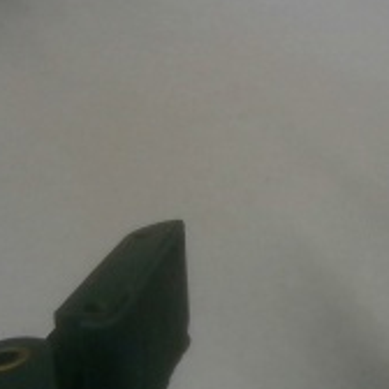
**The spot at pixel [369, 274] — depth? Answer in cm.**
I'd estimate 16.5 centimeters.

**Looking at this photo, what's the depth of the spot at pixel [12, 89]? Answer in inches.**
About 10.6 inches.

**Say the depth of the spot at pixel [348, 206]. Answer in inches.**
That's 7.2 inches.

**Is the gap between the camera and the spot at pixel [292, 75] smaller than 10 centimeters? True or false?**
false

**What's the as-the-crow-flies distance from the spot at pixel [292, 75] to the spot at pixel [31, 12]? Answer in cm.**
Estimated: 15.9 centimeters.

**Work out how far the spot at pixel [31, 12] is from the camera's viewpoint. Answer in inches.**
Somewhere near 12.0 inches.

